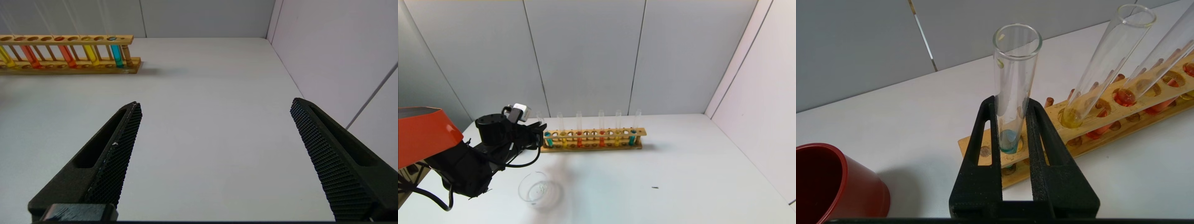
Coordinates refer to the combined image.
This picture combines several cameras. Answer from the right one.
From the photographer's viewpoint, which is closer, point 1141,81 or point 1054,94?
point 1141,81

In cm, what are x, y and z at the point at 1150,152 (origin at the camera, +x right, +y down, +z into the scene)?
(19.6, 5.1, 25.3)

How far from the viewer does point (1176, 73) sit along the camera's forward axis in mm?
207

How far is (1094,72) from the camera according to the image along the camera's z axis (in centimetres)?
13.0

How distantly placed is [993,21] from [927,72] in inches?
5.48

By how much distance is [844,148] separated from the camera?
10.89 inches

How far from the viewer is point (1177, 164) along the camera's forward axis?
24.3cm

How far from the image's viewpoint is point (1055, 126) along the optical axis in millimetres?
181

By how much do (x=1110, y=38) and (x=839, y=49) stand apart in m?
0.313

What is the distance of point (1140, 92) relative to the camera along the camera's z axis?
17.9cm

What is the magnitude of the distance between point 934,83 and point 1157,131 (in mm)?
336

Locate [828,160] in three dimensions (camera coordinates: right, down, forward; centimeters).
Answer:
(-16.3, 4.7, 19.3)

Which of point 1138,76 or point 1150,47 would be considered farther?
point 1150,47

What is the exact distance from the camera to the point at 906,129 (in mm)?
291

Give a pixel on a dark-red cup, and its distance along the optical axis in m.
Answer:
(832, 184), 0.220 m

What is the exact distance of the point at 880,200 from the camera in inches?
8.25

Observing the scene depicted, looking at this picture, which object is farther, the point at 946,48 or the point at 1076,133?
the point at 946,48

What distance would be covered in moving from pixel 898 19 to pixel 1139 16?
264 mm
